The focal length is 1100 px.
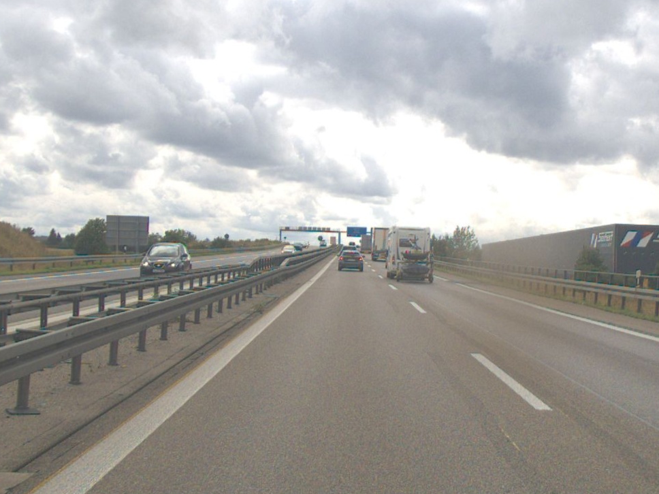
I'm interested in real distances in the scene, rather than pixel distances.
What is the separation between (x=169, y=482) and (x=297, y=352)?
366 inches

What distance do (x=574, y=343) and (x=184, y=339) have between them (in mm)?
6691

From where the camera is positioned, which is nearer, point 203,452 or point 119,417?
point 203,452

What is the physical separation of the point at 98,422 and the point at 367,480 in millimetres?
3479

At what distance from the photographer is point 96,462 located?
798 cm

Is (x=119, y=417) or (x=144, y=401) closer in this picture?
(x=119, y=417)

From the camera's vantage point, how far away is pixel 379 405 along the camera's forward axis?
10955 millimetres

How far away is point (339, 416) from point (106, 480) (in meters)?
3.28

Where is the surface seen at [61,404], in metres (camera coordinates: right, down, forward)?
(-2.62, 1.47, 10.90)

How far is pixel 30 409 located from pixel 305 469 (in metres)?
3.69

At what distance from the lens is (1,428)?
9.41m

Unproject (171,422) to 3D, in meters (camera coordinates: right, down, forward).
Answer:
(-1.40, 1.48, 9.83)

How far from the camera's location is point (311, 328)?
70.9 feet

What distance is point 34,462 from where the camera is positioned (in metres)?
8.18

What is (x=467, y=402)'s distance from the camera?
36.5 feet

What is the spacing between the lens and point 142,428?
9463 millimetres

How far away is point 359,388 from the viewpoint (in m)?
12.3

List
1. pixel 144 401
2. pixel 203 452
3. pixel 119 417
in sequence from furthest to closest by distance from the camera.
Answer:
pixel 144 401 → pixel 119 417 → pixel 203 452

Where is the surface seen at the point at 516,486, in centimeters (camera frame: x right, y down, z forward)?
(124, 151, 720)

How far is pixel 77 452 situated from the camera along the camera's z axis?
27.5 feet

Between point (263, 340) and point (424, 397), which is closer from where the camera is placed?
point (424, 397)

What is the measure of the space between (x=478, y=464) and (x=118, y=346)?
7.63 metres

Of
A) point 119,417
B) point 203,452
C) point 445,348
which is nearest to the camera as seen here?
point 203,452
